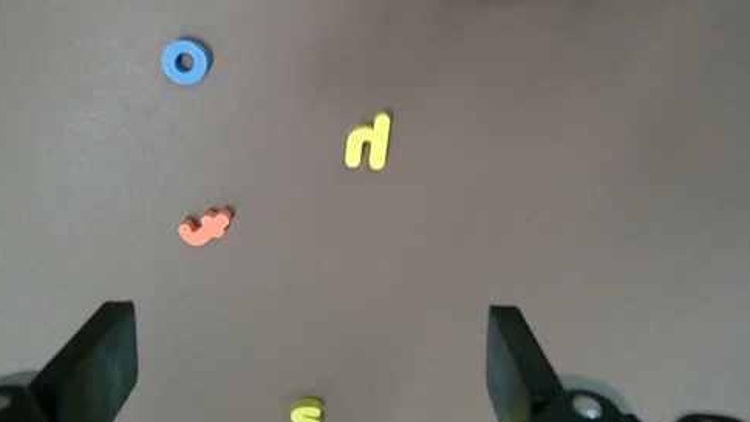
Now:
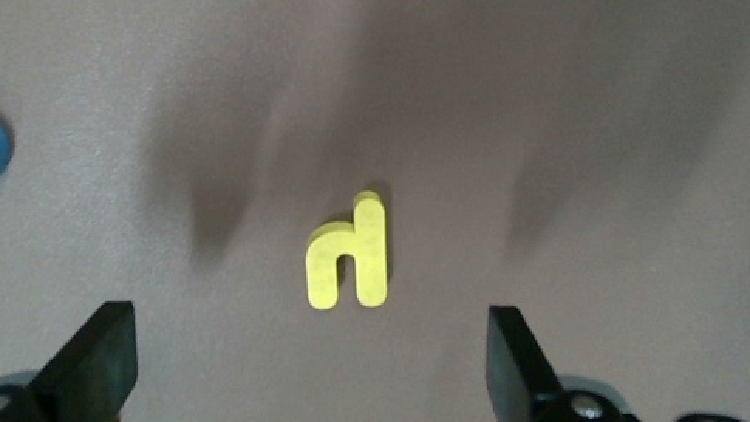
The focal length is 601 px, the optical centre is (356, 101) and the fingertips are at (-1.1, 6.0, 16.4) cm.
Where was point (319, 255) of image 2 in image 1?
[354, 139]
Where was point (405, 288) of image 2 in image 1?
[395, 163]
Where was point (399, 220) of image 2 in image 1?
[396, 129]
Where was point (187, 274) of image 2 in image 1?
[284, 138]
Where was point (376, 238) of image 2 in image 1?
[383, 135]
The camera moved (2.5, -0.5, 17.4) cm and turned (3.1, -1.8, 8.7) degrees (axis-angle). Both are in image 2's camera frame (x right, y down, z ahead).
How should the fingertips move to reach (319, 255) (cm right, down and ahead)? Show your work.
Match in image 1: (354, 139)
Lens distortion: small
Without the rotation = (354, 139) rotated by (-3.1, 1.8, -8.7) degrees = (381, 170)
Parallax in y = 170 − 255 = -85 px
Pixels from centre = 170 − 101 = 69 px
Depth = (focal length × move down − pixels from centre × move ahead) ÷ parallax = (601 × (-0.5) − 69 × 17.4) ÷ (-85) = (-300.5 − 1200.6) ÷ (-85) = -1501.1 ÷ (-85) = 17.7 cm
Right of the camera = (x − centre x) × depth ÷ focal length = (319 − 356) × 17.7 ÷ 601 = -1.1 cm
Down from the camera = (y − centre y) × depth ÷ focal length = (255 − 101) × 17.7 ÷ 601 = 4.5 cm
From the fingertips = (right, down, depth) − fingertips = (-1.1, 4.5, 17.7) − (-1.1, 6.0, 16.4) = (0.0, -1.5, 1.3) cm
If I closed now, would that point be between the fingertips? maybe
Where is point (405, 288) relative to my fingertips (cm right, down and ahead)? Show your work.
Match in image 1: (395, 163)
Lens distortion: small
Without the rotation = (395, 163) rotated by (-3.1, 1.8, -8.7) degrees = (426, 188)
Parallax in y = 188 − 288 = -100 px
Pixels from centre = 188 − 101 = 87 px
Depth = (focal length × move down − pixels from centre × move ahead) ÷ parallax = (601 × (-0.5) − 87 × 17.4) ÷ (-100) = (-300.5 − 1513.8) ÷ (-100) = -1814.3 ÷ (-100) = 18.1 cm
Right of the camera = (x − centre x) × depth ÷ focal length = (405 − 356) × 18.1 ÷ 601 = 1.5 cm
Down from the camera = (y − centre y) × depth ÷ focal length = (288 − 101) × 18.1 ÷ 601 = 5.6 cm
From the fingertips = (right, down, depth) − fingertips = (1.5, 5.6, 18.1) − (-1.1, 6.0, 16.4) = (2.6, -0.4, 1.7) cm
If I closed now, would that point be between the fingertips? no
